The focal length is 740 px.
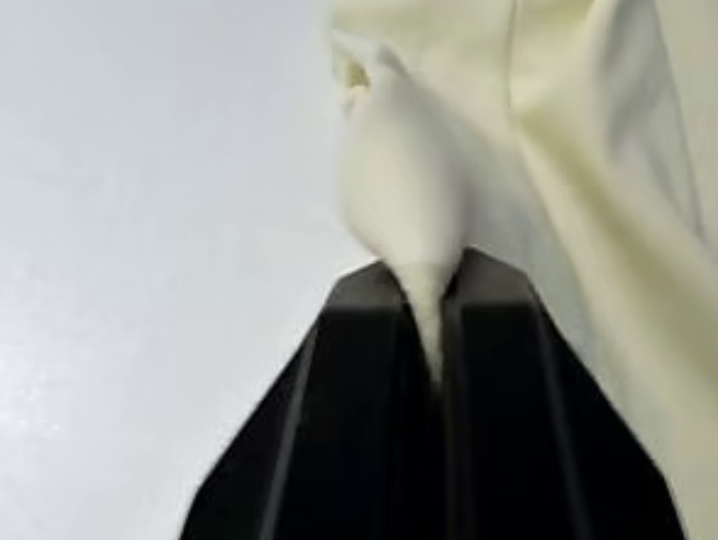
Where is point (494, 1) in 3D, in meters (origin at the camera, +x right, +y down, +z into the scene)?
(0.032, -0.064, 0.172)

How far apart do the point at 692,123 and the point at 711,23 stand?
1.34 inches

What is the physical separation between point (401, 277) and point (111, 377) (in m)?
0.089

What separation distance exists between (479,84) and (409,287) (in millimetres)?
95

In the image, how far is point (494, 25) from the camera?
0.169m

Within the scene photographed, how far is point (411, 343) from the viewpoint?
76mm

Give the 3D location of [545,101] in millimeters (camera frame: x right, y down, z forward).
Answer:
(42, -38, 161)

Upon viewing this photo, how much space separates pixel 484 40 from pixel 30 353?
0.113 metres

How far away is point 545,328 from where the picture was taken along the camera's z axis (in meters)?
0.070

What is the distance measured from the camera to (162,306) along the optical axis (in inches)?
6.18

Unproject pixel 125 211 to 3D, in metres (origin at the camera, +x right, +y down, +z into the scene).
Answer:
(-0.046, -0.012, 0.161)

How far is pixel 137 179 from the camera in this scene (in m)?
0.163

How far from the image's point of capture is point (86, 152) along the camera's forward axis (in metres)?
0.163

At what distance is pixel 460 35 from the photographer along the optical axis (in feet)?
0.547

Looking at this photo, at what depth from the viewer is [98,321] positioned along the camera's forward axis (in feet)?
0.508

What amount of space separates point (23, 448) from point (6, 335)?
0.021 metres

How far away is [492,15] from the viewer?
0.170m

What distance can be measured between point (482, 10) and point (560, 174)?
44 mm
